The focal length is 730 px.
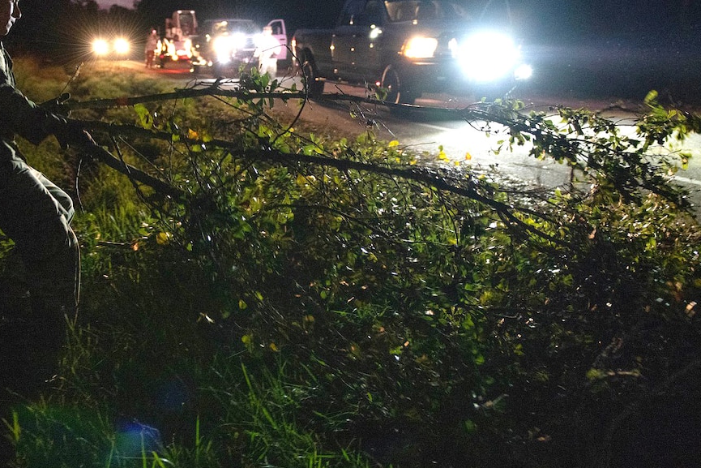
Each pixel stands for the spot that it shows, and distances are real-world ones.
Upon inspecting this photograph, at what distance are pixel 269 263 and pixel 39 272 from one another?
1.03 metres

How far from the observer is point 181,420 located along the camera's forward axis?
10.5 ft

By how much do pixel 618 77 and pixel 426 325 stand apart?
1786 cm

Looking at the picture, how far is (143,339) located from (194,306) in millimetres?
366

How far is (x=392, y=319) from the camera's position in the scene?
354 cm

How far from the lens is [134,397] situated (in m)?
3.33

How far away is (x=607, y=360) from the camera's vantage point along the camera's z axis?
9.37 feet

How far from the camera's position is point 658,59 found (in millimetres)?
19187

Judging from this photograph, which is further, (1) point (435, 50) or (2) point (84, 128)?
(1) point (435, 50)

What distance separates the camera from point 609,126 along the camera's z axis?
315 cm

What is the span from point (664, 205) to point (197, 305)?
2.91m

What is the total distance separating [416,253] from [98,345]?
1.65 m

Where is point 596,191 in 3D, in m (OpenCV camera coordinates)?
(1.21, -0.21, 3.64)

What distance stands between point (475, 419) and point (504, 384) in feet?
1.07

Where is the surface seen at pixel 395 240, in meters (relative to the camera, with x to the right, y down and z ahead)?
(0.21, 0.03, 3.37)

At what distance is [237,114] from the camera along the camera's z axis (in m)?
9.85

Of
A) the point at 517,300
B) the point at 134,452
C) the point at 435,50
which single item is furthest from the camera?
the point at 435,50

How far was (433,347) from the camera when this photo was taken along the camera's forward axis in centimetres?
315

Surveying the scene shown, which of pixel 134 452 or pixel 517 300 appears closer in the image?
pixel 134 452

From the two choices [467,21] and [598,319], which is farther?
[467,21]

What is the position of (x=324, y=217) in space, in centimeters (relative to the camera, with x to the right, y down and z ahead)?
(-13, -8, 365)

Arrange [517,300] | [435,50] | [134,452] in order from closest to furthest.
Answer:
[134,452] → [517,300] → [435,50]

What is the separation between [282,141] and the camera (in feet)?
11.0
